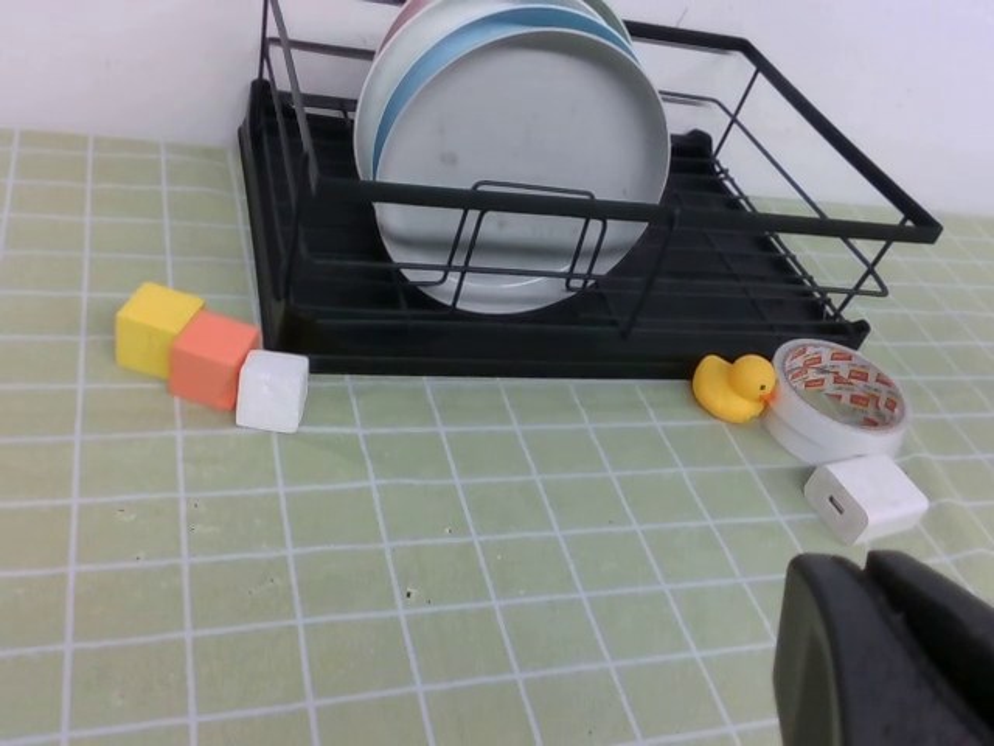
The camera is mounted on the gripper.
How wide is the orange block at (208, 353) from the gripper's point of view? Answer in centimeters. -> 3.7 cm
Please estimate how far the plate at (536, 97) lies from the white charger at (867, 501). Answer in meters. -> 0.313 m
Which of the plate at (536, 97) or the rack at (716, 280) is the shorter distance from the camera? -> the plate
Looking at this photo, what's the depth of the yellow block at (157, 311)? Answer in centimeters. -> 51.2 cm
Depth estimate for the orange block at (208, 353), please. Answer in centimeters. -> 49.7 cm
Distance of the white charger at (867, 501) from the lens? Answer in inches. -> 21.6 in
